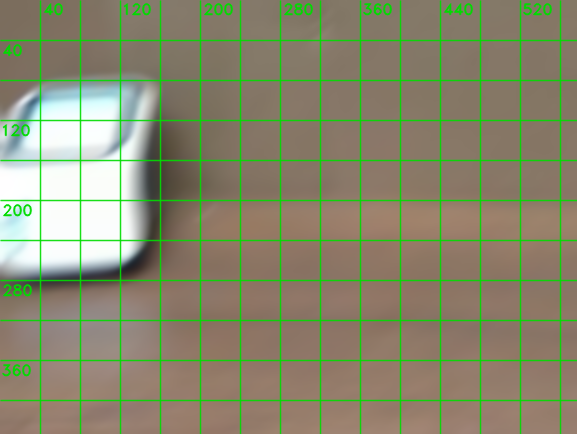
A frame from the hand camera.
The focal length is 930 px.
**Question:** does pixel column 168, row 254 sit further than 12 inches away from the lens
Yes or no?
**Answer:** Yes.

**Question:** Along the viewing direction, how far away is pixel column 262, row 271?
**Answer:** Its depth is about 22.2 inches.

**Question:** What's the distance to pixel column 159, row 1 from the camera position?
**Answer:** 25.2 inches or so.

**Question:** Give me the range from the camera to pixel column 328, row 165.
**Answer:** Its depth is about 25.6 inches.

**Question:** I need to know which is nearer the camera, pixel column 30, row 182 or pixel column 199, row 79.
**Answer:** Pixel column 30, row 182 is closer.

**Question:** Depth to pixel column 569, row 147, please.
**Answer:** Roughly 23.5 inches from the viewpoint.

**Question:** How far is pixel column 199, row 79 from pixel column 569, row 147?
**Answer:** Close to 10.1 inches.

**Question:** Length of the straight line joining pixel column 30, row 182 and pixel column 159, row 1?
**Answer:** Roughly 6.4 inches.

